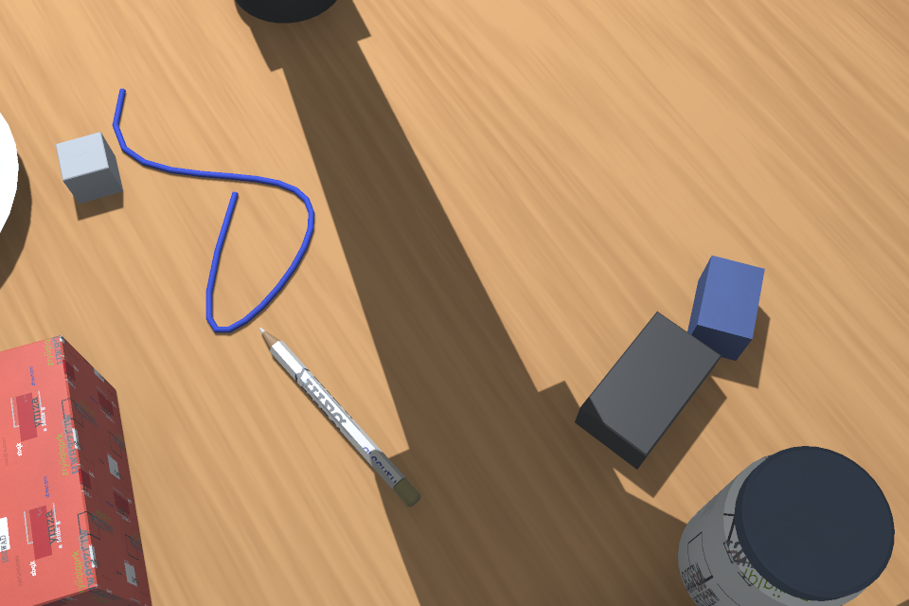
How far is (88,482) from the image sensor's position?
41.3 centimetres

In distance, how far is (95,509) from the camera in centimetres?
41.2

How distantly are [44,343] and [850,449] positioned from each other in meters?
0.409

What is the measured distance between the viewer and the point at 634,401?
1.550ft

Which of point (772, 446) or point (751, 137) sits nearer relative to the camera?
point (772, 446)

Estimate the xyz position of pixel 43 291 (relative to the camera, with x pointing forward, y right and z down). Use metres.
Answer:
(0.530, -0.235, -0.007)

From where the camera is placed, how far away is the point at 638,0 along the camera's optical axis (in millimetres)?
619

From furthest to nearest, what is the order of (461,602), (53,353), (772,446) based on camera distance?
(772,446), (461,602), (53,353)

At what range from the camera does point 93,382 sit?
46.5cm

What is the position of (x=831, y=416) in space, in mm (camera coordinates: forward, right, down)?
(497, 202, 61)

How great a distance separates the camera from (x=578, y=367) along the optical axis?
509 mm

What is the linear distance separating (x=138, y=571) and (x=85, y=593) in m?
0.064

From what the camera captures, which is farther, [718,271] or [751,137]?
[751,137]

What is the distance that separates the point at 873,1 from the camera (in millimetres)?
618

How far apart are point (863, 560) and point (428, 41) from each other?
406 millimetres

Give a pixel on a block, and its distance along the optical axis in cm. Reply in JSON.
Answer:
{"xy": [726, 306], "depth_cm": 49.0}

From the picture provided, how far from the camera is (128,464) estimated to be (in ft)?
1.596

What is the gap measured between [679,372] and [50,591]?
0.311 meters
